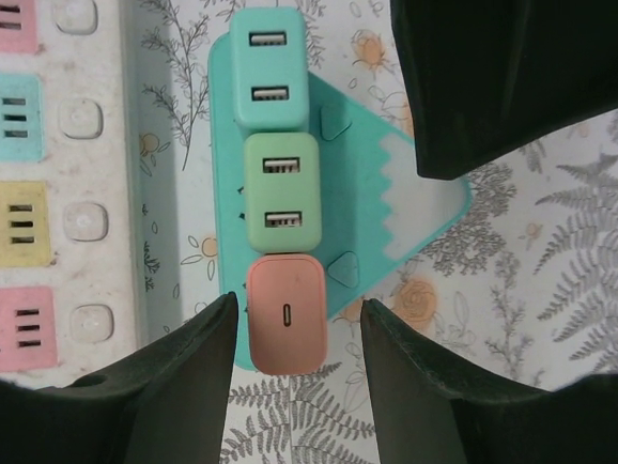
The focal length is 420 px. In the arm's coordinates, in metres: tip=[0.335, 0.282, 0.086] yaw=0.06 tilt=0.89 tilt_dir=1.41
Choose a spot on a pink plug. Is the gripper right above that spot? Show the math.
Pink plug: pixel (288, 314)
Going straight down, the gripper lands at: (298, 306)
Offset right in the image ≈ -0.004 m
Offset up in the image ≈ -0.002 m
Image right, in the arm's axes = (cos(yaw), sin(yaw)) = (cos(0.06), sin(0.06)) = (0.998, 0.060)
Image up, in the arm's axes = (-sin(yaw), cos(yaw)) = (-0.060, 0.998)
Move = offset right · image right + offset up · image up = -0.004 · (0.998, 0.060) + (-0.002) · (-0.060, 0.998) = (-0.004, -0.002) m
Target = tip + move = (0.335, 0.282) + (-0.004, -0.002) = (0.331, 0.280) m
Length of the move = √((-0.004)² + (-0.002)²) = 0.004 m
Lined up (within 0.02 m)? 0.004 < 0.02, so yes
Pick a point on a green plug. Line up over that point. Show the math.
Green plug: pixel (282, 192)
Going straight down, the gripper lands at: (298, 306)
Offset right in the image ≈ -0.008 m
Offset up in the image ≈ 0.040 m
Image right, in the arm's axes = (cos(yaw), sin(yaw)) = (cos(0.06), sin(0.06)) = (0.998, 0.060)
Image up, in the arm's axes = (-sin(yaw), cos(yaw)) = (-0.060, 0.998)
Move = offset right · image right + offset up · image up = -0.008 · (0.998, 0.060) + 0.040 · (-0.060, 0.998) = (-0.010, 0.039) m
Target = tip + move = (0.335, 0.282) + (-0.010, 0.039) = (0.325, 0.321) m
Length of the move = √((-0.010)² + 0.039²) = 0.040 m
Lined up to begin with (within 0.02 m)? 0.040 ≥ 0.02, so no
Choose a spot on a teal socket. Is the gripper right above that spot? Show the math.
Teal socket: pixel (360, 190)
Going straight down, the gripper lands at: (298, 306)
Offset right in the image ≈ 0.037 m
Offset up in the image ≈ 0.047 m
Image right, in the arm's axes = (cos(yaw), sin(yaw)) = (cos(0.06), sin(0.06)) = (0.998, 0.060)
Image up, in the arm's axes = (-sin(yaw), cos(yaw)) = (-0.060, 0.998)
Move = offset right · image right + offset up · image up = 0.037 · (0.998, 0.060) + 0.047 · (-0.060, 0.998) = (0.034, 0.049) m
Target = tip + move = (0.335, 0.282) + (0.034, 0.049) = (0.369, 0.331) m
Length of the move = √(0.034² + 0.049²) = 0.060 m
Lined up (within 0.02 m)? 0.060 ≥ 0.02, so no
